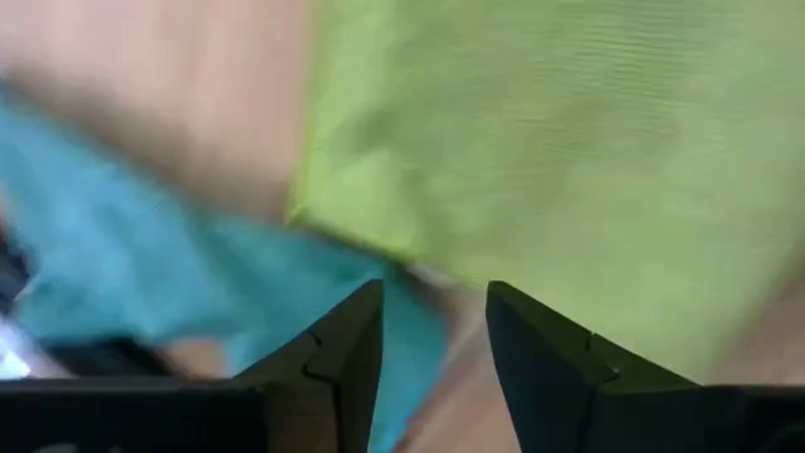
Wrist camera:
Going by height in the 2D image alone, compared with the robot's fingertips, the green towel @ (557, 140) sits higher.
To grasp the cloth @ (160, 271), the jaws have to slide left.
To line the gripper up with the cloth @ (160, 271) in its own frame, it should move 127 mm left and 29 mm down.
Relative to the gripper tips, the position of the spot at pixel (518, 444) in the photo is lower.
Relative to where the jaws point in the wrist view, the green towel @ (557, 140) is 39 mm up.
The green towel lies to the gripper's right.
